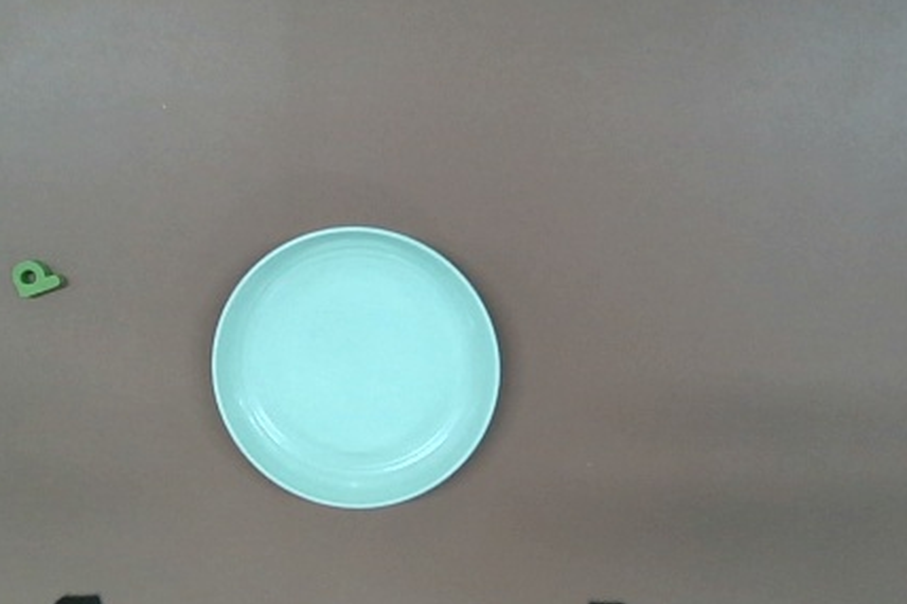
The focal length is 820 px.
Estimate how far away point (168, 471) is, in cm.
61.2
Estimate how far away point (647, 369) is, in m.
0.58
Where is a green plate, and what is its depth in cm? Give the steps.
Location: (357, 365)
Edge pixels: (210, 367), (501, 367)
Size in the image = 501 − 210 = 291 px
Physical size ≈ 20.1 cm
Distance = focal length × physical size ÷ size in the image = 820 × 20.1 ÷ 291 = 56.6 cm
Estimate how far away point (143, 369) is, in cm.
59.9
